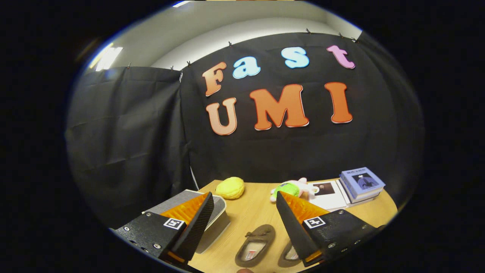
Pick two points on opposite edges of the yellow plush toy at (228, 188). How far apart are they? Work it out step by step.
Real size ≈ 15.8 cm
Opposite edges: (215, 190), (244, 186)
Size in the image = √((244 − 215)² + (190 − 186)²) = 29 px
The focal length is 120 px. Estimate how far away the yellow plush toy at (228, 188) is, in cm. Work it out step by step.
Depth = focal length × real size / size in the image = 120 × 15.8 / 29 = 65.4 cm
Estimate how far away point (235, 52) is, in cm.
84.5
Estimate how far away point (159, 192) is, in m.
0.782
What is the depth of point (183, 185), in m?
1.001
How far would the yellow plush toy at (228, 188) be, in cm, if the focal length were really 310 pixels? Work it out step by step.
Depth = focal length × real size / size in the image = 310 × 15.8 / 29 = 168.9 cm
